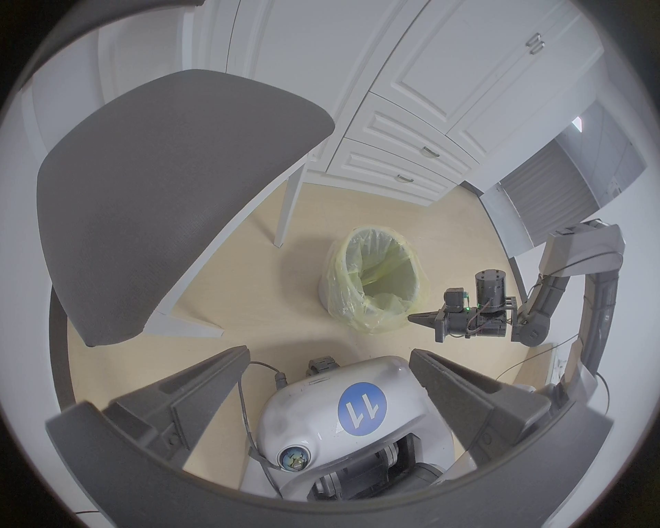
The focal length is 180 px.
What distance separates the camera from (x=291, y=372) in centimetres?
46.0

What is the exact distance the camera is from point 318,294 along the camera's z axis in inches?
22.96

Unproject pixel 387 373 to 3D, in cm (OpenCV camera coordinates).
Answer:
(11.6, 22.2, 31.7)

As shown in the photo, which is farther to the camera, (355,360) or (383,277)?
(355,360)

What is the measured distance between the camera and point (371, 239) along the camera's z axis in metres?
0.447

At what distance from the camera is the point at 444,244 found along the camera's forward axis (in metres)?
1.025

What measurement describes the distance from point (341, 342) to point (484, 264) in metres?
1.472

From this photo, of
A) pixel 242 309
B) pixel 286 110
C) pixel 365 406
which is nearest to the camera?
pixel 286 110

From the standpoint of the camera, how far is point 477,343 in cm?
83.6

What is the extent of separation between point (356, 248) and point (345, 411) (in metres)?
0.341

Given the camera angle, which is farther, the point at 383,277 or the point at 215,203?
the point at 383,277

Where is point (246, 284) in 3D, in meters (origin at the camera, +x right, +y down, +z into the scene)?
(-0.251, 0.060, 0.506)

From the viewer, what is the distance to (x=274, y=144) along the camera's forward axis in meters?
0.153

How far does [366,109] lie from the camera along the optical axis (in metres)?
0.454

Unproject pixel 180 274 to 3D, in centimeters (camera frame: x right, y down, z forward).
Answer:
(-9.7, 0.7, 9.5)

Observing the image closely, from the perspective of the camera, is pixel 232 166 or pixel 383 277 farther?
pixel 383 277

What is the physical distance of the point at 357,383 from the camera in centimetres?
28.3

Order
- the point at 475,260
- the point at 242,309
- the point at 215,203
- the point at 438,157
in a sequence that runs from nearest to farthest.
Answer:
the point at 215,203 < the point at 242,309 < the point at 438,157 < the point at 475,260

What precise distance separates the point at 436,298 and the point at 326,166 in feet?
2.639

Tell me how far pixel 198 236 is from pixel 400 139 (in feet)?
2.496

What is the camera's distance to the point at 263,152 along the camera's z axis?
143mm

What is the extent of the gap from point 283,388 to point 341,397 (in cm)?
10.0

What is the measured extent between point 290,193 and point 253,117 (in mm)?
214
